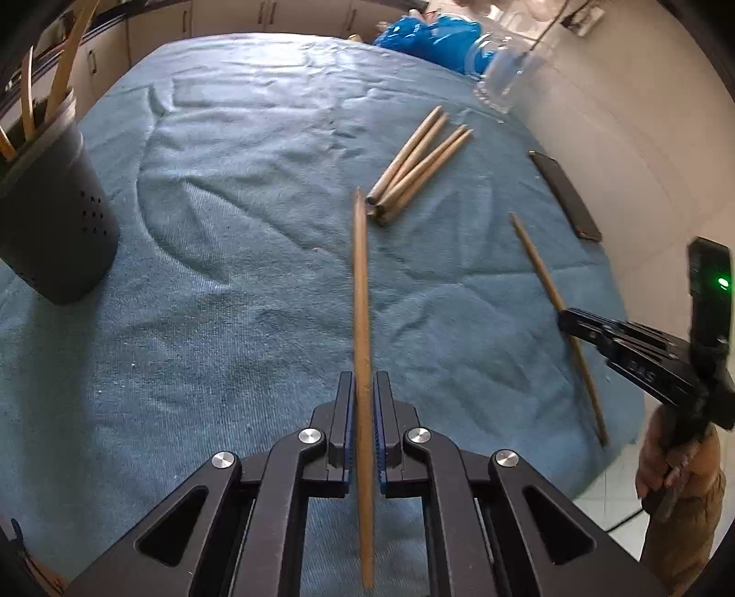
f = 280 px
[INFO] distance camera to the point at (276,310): 14 cm
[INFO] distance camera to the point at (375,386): 11 cm
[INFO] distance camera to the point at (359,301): 15 cm
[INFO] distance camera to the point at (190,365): 12 cm
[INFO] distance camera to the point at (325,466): 7 cm
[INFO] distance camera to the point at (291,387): 13 cm
